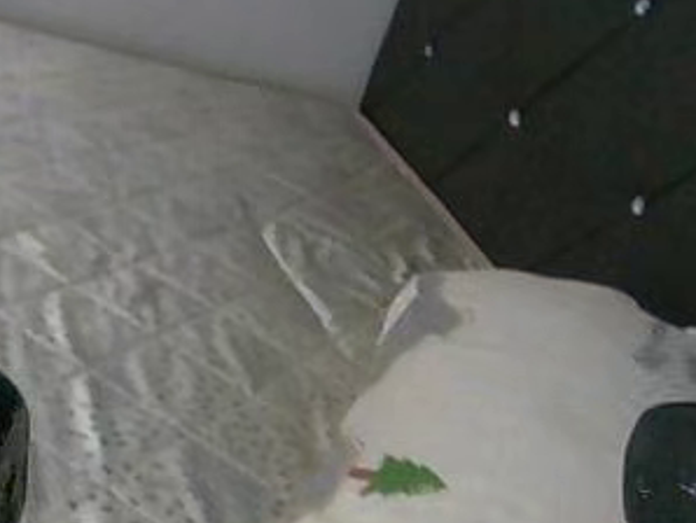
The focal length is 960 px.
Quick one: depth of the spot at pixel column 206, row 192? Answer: 1143 millimeters.
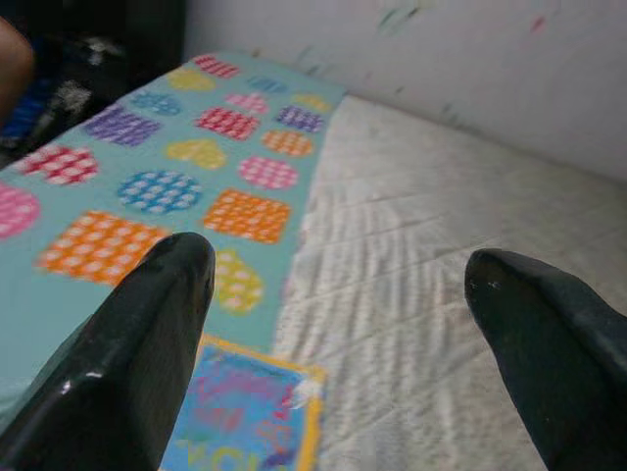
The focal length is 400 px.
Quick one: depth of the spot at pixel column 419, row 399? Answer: 496 millimeters.
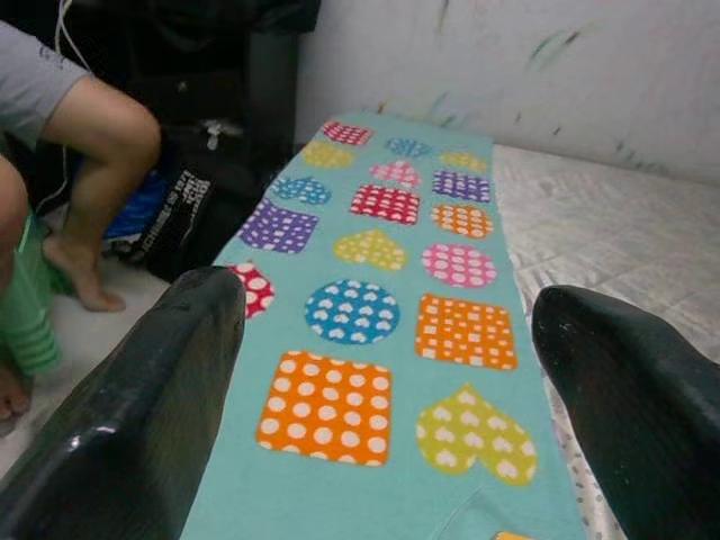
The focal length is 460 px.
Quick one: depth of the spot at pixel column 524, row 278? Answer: 771 millimeters.
